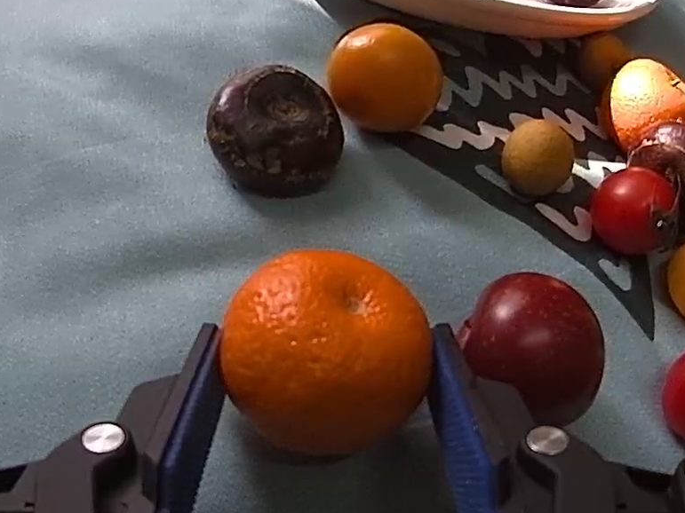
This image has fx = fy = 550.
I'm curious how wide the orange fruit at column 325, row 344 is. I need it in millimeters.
about 42 millimeters
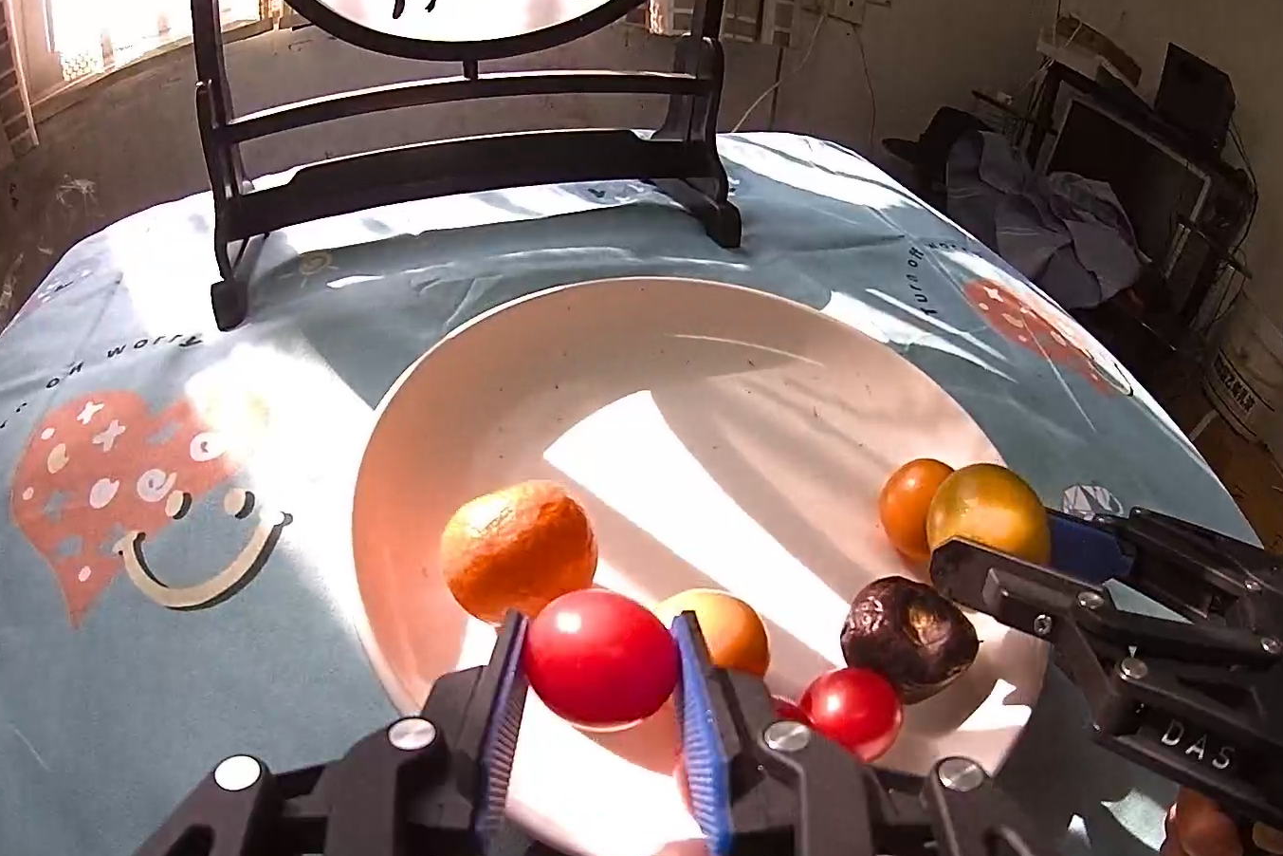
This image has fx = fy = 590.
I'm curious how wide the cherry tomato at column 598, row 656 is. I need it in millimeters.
about 30 millimeters
